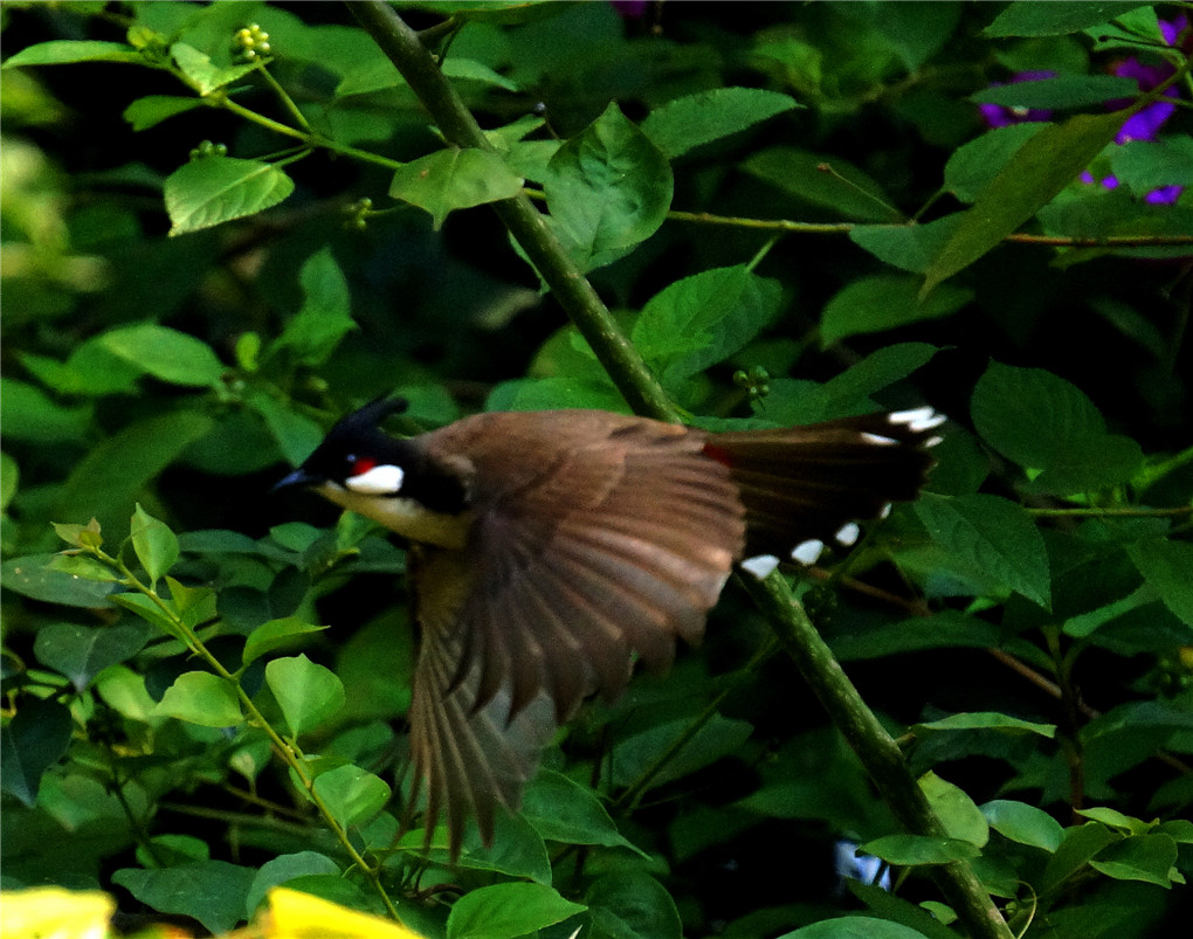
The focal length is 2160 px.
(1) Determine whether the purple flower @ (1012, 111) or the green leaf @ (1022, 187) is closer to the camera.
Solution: The green leaf
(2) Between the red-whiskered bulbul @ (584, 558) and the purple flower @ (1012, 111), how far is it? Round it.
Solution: 33 centimetres
